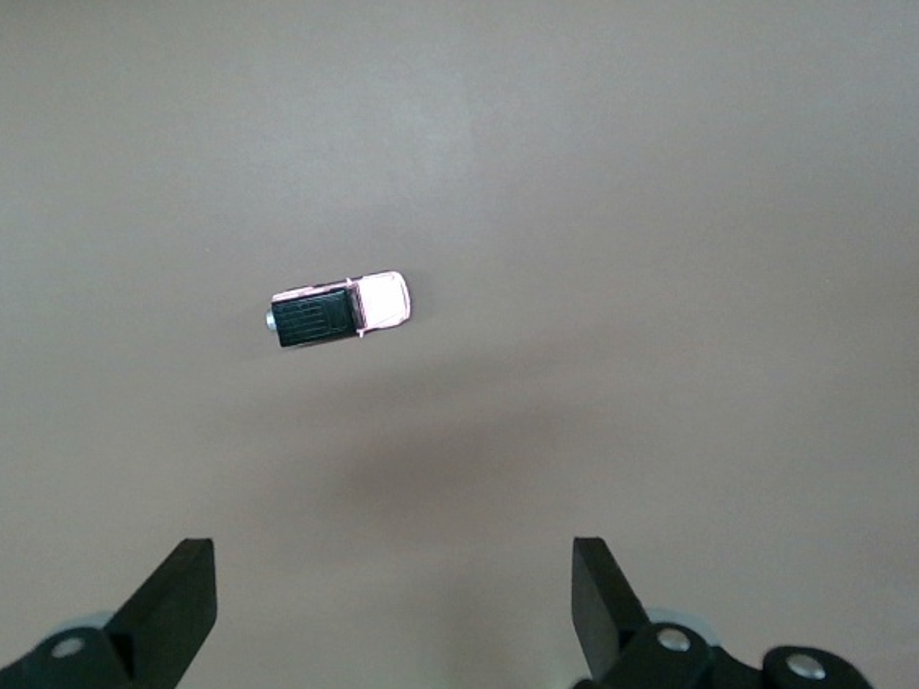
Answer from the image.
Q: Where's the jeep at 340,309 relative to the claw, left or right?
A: left
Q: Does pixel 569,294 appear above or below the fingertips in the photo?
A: above
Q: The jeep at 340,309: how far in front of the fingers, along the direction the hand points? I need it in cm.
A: 39.7
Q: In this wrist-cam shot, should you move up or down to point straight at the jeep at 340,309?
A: up
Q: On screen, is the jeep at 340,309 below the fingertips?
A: no
